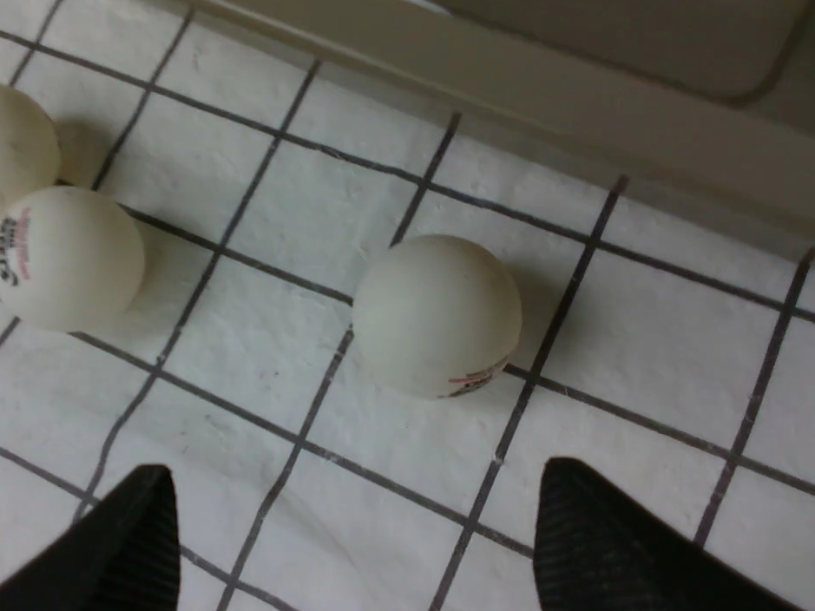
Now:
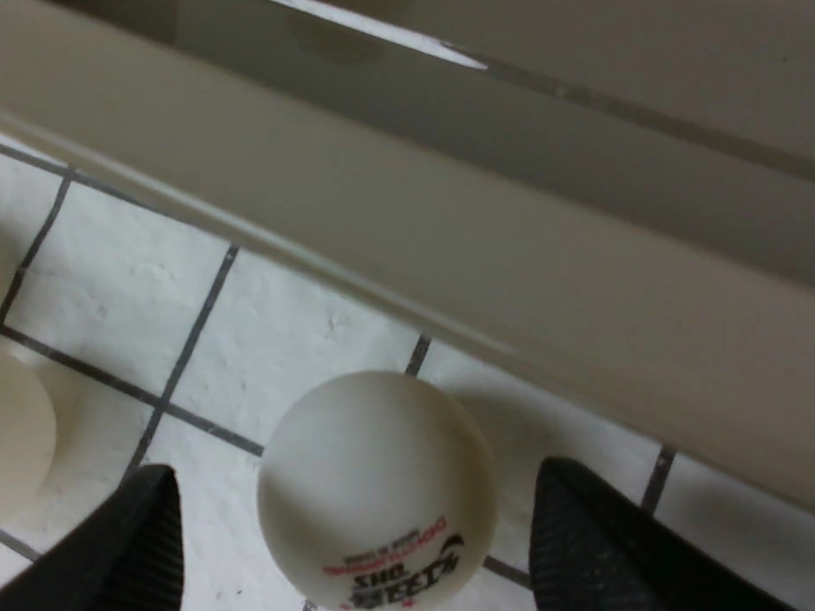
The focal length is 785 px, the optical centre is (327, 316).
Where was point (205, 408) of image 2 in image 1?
[252, 251]
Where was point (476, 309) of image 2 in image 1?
[460, 74]
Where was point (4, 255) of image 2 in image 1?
[97, 144]
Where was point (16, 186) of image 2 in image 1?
[107, 94]
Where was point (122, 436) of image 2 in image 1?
[190, 272]
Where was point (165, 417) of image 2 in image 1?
[222, 258]
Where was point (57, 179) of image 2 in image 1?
[140, 90]
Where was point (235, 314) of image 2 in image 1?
[276, 186]
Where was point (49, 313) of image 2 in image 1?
[133, 186]
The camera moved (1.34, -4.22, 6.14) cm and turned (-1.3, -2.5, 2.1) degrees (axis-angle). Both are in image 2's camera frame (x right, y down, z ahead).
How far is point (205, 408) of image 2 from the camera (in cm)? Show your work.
Match in image 1: (252, 251)
Lens distortion: small
With the camera's turn undone = (252, 251) rotated by (1.3, 2.5, -2.1) degrees = (284, 235)
Parallax in y = 235 − 408 = -173 px
Pixels from centre = 235 − 316 = -81 px
Depth = (focal length × move down − pixels from centre × move ahead) / parallax = (785 × (-4.22) − (-81) × 6.14) / (-173) = (-3312.7 − (-497.34)) / (-173) = -2815.36 / (-173) = 16.3 cm
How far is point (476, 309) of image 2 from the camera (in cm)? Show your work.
Match in image 1: (460, 74)
Lens distortion: small
With the camera's turn undone = (460, 74) rotated by (1.3, 2.5, -2.1) degrees = (487, 47)
Parallax in y = 47 − 309 = -262 px
Pixels from centre = 47 − 316 = -269 px
Depth = (focal length × move down − pixels from centre × move ahead) / parallax = (785 × (-4.22) − (-269) × 6.14) / (-262) = (-3312.7 − (-1651.66)) / (-262) = -1661.04 / (-262) = 6.3 cm
